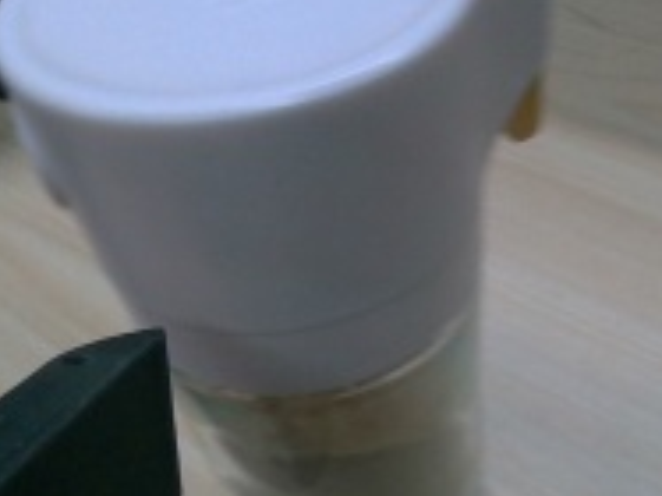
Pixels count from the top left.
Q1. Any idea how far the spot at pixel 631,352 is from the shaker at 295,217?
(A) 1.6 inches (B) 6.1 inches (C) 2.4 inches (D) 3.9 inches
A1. B

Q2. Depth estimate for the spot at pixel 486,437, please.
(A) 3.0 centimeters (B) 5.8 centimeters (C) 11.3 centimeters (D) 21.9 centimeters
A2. D

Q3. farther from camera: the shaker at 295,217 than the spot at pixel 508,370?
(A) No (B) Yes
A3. A

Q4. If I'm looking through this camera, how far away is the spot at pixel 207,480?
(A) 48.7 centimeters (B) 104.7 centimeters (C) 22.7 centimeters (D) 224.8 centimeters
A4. C

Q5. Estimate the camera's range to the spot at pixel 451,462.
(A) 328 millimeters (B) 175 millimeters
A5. B

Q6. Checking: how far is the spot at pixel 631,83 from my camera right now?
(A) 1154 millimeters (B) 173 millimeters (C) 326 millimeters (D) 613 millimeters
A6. C

